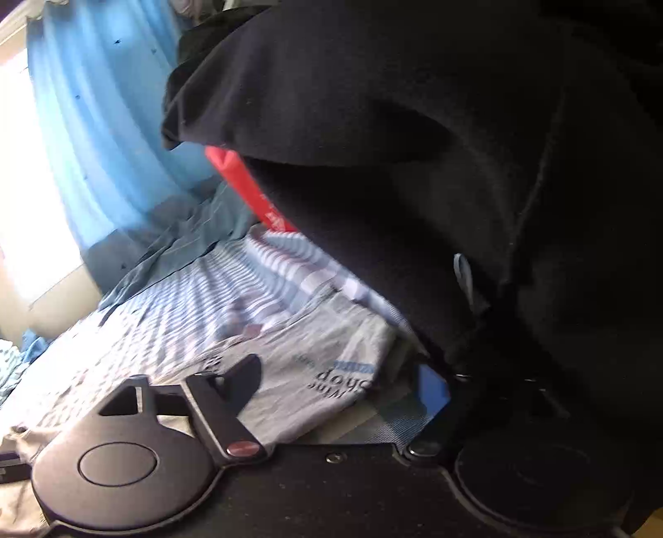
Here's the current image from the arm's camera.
> Please give distance of the surface at (x=88, y=304) from the surface at (x=182, y=234). (Unit: centimeters) Digits only.
63.9
> I want the one farther from the camera, the surface at (x=182, y=234) or the surface at (x=155, y=323).
surface at (x=182, y=234)
> How far away from the viewer does the surface at (x=301, y=358) sit in centimeters? Digits only.
18.2
